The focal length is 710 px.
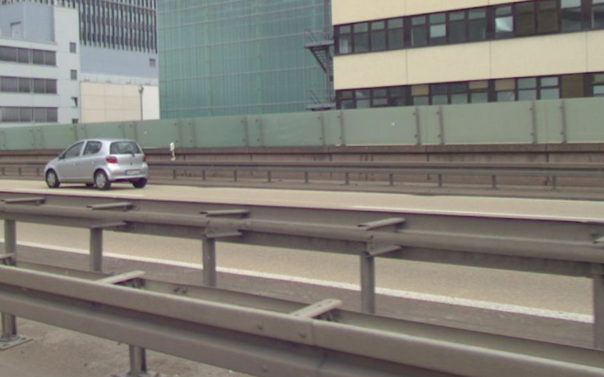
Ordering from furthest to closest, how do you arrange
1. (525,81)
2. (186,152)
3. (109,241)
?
(525,81) > (186,152) > (109,241)

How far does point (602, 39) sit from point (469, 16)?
7187 millimetres

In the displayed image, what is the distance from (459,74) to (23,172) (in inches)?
1036

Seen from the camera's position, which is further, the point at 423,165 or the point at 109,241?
the point at 423,165

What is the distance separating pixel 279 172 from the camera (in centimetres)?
2247

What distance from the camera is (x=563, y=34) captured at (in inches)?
1628

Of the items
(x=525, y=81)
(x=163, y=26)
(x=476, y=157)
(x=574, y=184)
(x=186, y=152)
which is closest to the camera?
(x=574, y=184)

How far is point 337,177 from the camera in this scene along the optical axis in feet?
70.0

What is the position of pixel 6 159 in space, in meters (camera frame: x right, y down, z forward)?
(-13.46, -1.25, 31.15)

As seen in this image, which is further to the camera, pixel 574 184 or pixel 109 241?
pixel 574 184

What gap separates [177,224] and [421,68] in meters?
40.7

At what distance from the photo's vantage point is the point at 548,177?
18.2 meters

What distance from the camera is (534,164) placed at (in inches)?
665

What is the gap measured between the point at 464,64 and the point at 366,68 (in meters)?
6.18

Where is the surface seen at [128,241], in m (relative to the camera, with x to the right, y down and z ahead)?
(-2.17, 0.65, 8.75)

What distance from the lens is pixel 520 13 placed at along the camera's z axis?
4247 centimetres

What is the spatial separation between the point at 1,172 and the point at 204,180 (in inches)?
477

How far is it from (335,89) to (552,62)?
1313 centimetres

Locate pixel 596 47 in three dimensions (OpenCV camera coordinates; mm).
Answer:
(15603, -7439, 40689)

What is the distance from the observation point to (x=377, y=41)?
168 feet

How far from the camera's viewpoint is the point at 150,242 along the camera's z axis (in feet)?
28.6

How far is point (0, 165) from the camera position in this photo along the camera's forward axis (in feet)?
95.6

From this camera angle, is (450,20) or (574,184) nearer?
(574,184)
